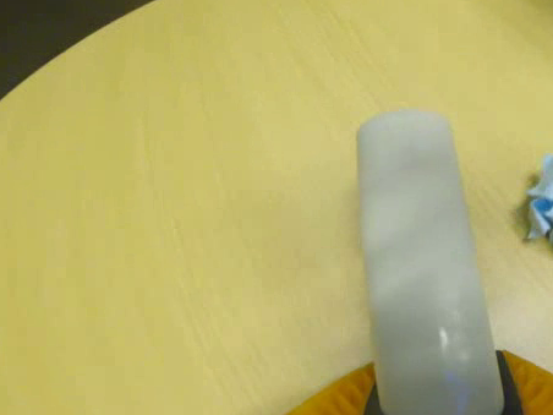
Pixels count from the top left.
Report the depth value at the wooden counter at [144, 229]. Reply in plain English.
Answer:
Its depth is about 230 mm.
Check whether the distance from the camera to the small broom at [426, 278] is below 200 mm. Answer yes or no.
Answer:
yes
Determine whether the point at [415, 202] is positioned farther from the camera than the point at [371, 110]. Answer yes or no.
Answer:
no
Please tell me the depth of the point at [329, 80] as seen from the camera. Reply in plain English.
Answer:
Close to 229 mm.
